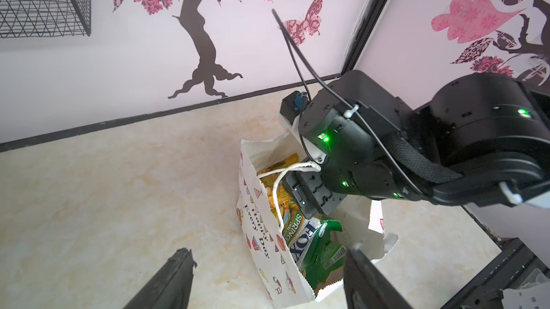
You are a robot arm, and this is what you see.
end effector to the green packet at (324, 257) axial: 17.1cm
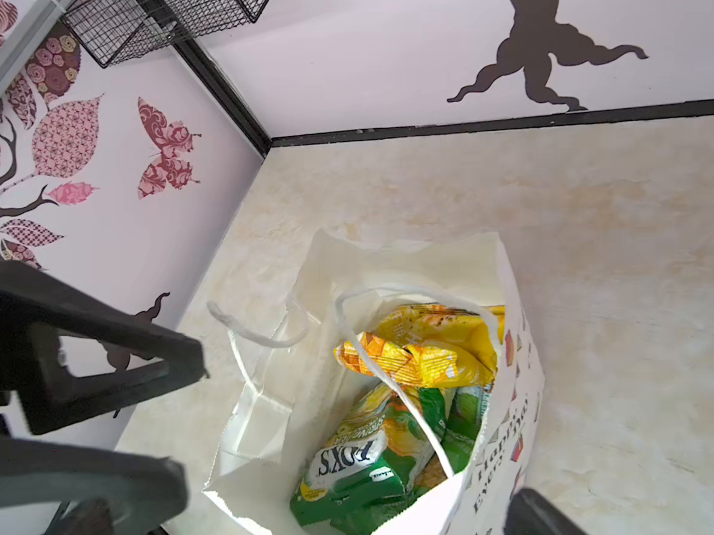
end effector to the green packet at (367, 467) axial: 15.7cm
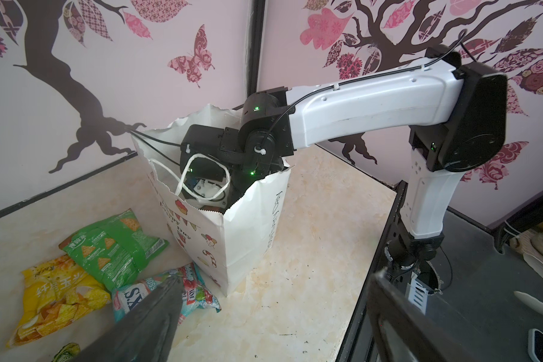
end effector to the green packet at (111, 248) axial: 22.9cm
